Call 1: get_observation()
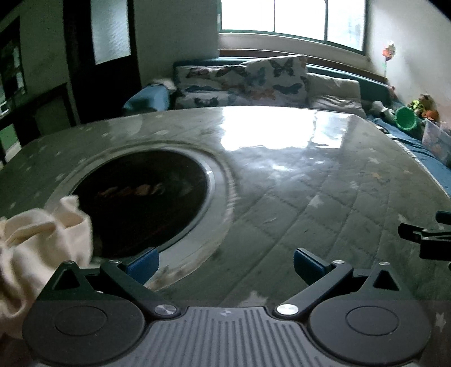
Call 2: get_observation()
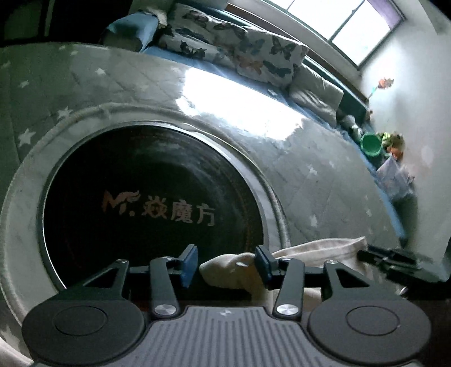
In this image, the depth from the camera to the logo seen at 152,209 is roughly 8 in.
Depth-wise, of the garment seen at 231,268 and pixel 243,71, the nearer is the garment seen at 231,268.
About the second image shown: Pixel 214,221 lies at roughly 9 in from the camera.
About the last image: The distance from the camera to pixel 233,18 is 48 in.
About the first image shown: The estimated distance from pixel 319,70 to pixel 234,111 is 68 in.
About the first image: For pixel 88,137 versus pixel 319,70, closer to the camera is pixel 88,137.
